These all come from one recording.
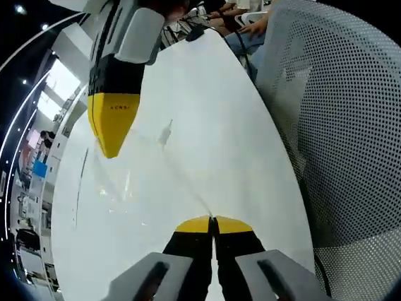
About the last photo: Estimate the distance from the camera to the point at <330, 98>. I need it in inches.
4.2 inches
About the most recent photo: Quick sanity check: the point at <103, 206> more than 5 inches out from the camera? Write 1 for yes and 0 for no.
1
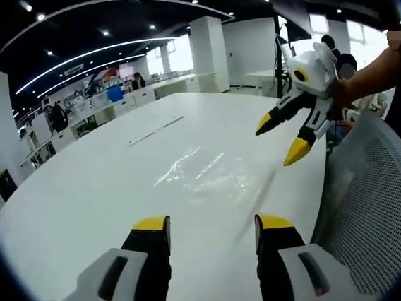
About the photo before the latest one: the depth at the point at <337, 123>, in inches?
4.1 inches
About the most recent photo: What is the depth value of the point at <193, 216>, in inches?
9.5 inches
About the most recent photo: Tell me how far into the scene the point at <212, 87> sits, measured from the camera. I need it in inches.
141.6 inches
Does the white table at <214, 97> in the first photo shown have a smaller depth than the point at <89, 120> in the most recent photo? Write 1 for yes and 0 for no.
1
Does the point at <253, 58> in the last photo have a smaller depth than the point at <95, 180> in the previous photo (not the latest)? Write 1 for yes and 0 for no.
0
